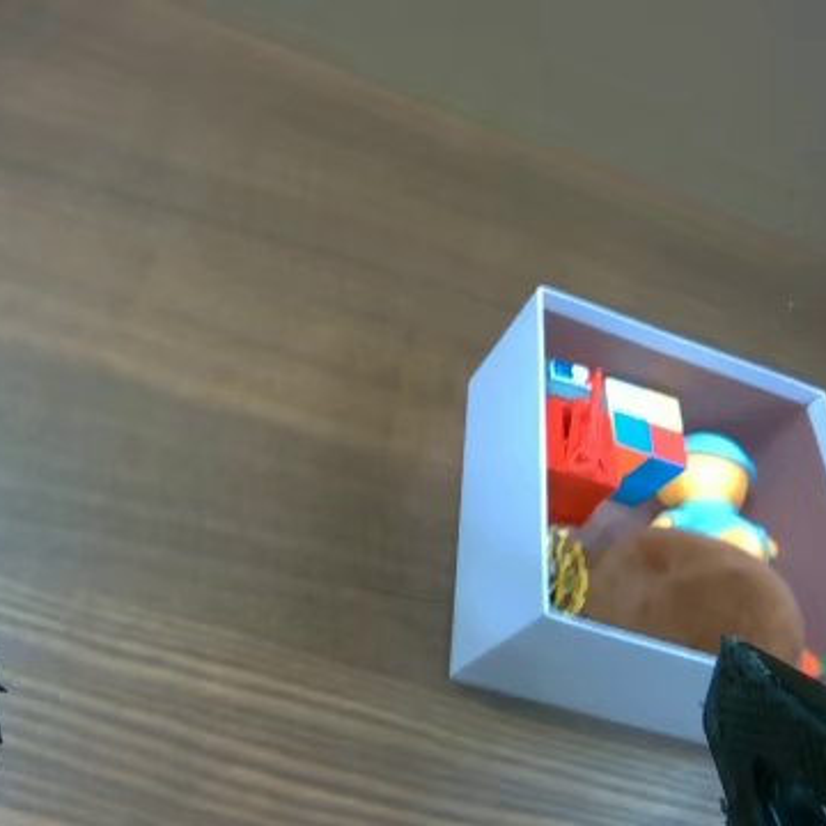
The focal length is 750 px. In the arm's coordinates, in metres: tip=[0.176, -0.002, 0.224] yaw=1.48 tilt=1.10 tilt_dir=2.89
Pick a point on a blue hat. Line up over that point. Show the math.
Blue hat: pixel (703, 443)
Spot straight below the gripper: below the image
Gap right in the image ≈ 0.282 m
Gap up in the image ≈ 0.219 m
Image right, in the arm's axes = (cos(yaw), sin(yaw)) = (cos(1.48), sin(1.48)) = (0.091, 0.996)
Image up, in the arm's axes = (-sin(yaw), cos(yaw)) = (-0.996, 0.091)
Move = gap right × image right + gap up × image up = 0.282 × (0.091, 0.996) + 0.219 × (-0.996, 0.091) = (-0.192, 0.301) m
New position = tip + move = (0.176, -0.002) + (-0.192, 0.301) = (-0.016, 0.299) m
Length of the move = √((-0.192)² + 0.301²) = 0.357 m
Lined up before moving (within 0.02 m)? 0.357 ≥ 0.02, so no
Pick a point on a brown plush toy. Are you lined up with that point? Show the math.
Brown plush toy: pixel (682, 588)
Spot straight below the gripper: below the image
Gap right in the image ≈ 0.215 m
Gap up in the image ≈ 0.108 m
Image right, in the arm's axes = (cos(yaw), sin(yaw)) = (cos(1.48), sin(1.48)) = (0.091, 0.996)
Image up, in the arm's axes = (-sin(yaw), cos(yaw)) = (-0.996, 0.091)
Move = gap right × image right + gap up × image up = 0.215 × (0.091, 0.996) + 0.108 × (-0.996, 0.091) = (-0.088, 0.224) m
New position = tip + move = (0.176, -0.002) + (-0.088, 0.224) = (0.088, 0.222) m
Length of the move = √((-0.088)² + 0.224²) = 0.241 m
Lined up (within 0.02 m)? 0.241 ≥ 0.02, so no
